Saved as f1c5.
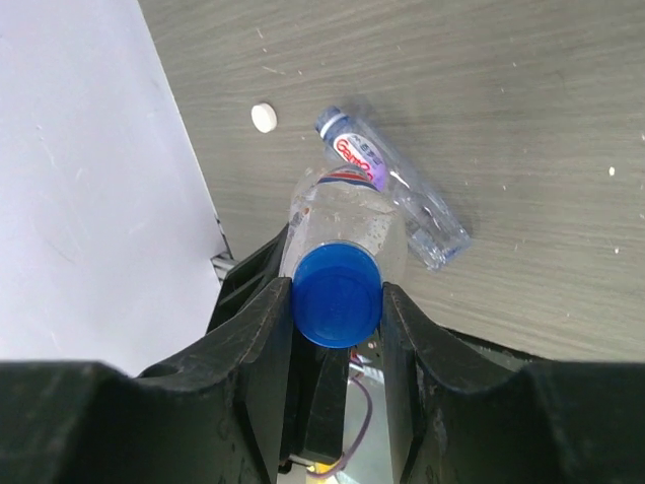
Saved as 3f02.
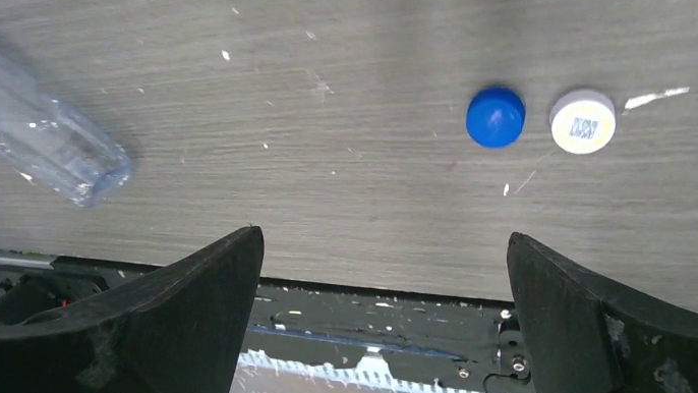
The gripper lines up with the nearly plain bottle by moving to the left.
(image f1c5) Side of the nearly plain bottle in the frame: right.
